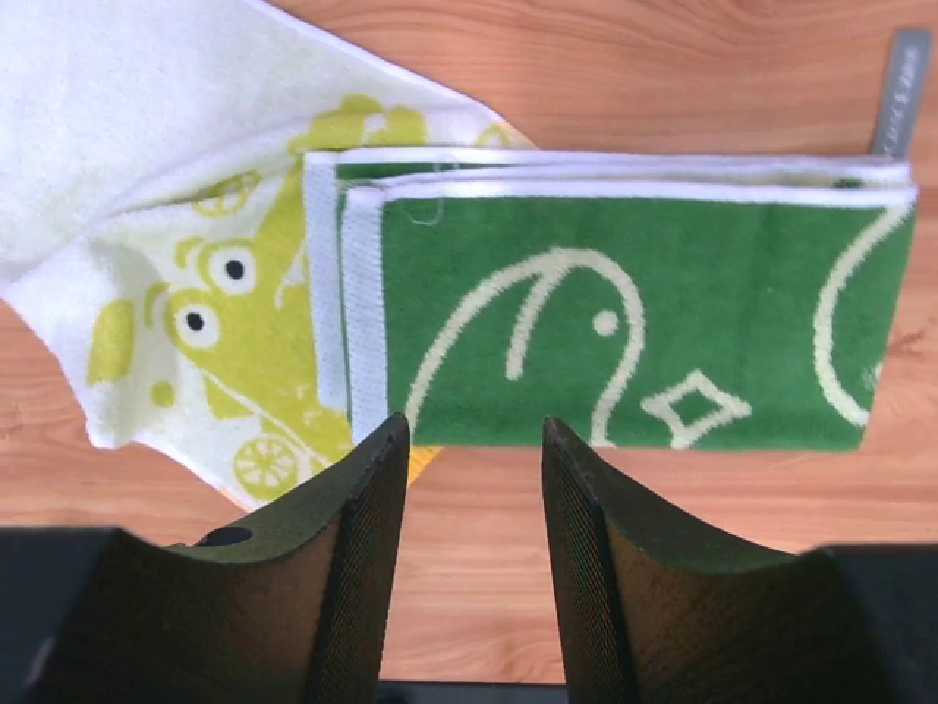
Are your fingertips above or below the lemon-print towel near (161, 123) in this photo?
In the photo, the fingertips are below the lemon-print towel near (161, 123).
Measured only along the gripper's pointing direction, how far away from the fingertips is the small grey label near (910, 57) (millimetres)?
It's 154 mm.
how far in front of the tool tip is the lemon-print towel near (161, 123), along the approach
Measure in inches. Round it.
Around 6 in forward.
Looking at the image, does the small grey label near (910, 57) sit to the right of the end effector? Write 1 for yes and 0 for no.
1
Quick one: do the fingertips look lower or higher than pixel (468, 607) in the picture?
The fingertips are higher in the picture.
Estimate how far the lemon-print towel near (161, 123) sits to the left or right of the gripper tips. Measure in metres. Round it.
Probably 0.14 m to the left.
